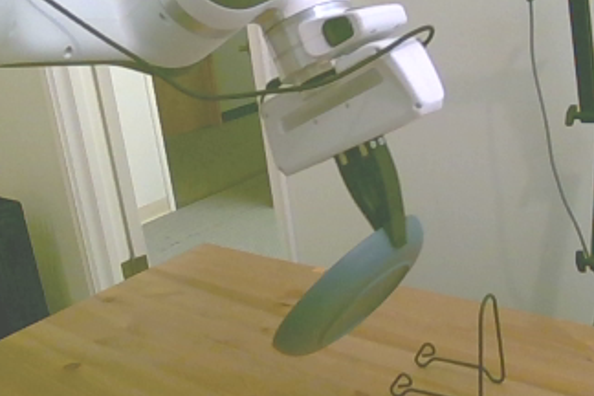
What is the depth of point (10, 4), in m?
0.483
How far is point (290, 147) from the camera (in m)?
0.703
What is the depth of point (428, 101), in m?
0.587
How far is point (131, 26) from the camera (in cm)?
63.5
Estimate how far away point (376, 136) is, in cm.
64.3
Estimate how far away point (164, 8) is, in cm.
59.6
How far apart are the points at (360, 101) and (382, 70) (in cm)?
3.9
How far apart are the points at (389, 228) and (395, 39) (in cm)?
17.1
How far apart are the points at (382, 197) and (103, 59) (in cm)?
27.6
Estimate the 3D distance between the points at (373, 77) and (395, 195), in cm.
11.2
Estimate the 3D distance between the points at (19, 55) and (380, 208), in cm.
32.8
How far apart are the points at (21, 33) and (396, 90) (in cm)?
29.6
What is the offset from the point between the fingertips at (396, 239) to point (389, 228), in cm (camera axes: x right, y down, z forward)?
-0.8, -1.1, -1.2
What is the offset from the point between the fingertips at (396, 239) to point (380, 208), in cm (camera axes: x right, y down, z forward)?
-1.6, -2.9, -1.1
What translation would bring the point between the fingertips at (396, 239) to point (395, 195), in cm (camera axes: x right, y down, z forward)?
-0.3, -4.1, -0.8
